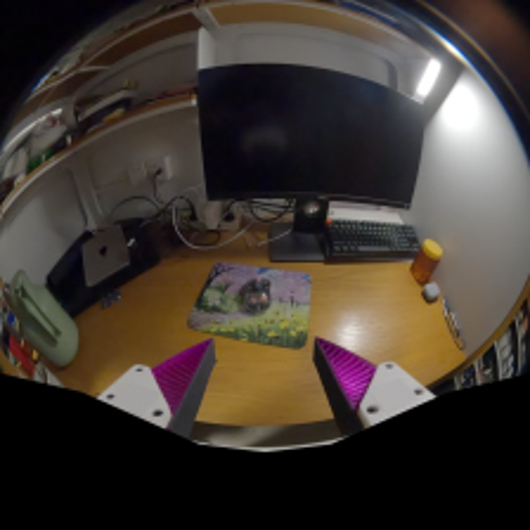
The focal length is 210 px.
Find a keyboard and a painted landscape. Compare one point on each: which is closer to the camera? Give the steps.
Keyboard: pixel (344, 240), depth ≈ 56.0 cm
Painted landscape: pixel (218, 308), depth ≈ 46.0 cm
Depths: 46.0 < 56.0
Answer: painted landscape
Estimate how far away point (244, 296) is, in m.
0.48
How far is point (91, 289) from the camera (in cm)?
44.0
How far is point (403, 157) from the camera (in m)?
0.38
